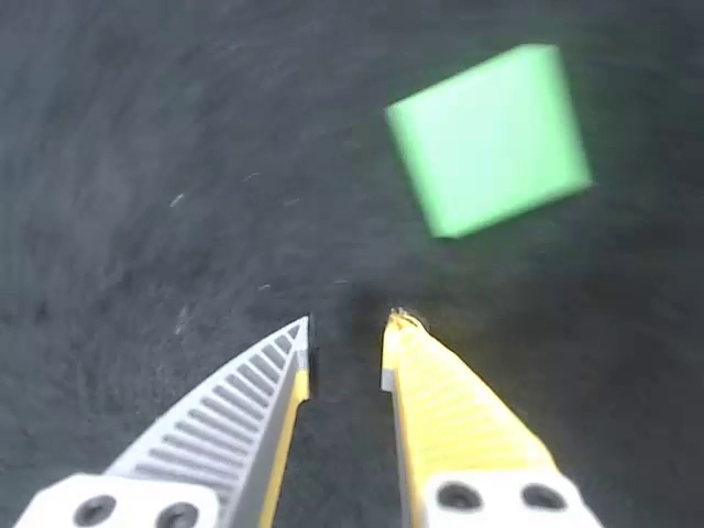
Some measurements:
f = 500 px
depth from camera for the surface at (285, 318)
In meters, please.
Roughly 0.14 m.

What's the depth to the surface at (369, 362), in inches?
Roughly 6 in.

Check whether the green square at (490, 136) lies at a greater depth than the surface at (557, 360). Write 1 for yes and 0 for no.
0

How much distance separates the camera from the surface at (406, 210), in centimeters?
Roughly 14 cm.

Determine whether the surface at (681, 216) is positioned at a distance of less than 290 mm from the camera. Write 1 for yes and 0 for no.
1

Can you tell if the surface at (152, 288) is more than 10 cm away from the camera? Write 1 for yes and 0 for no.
1

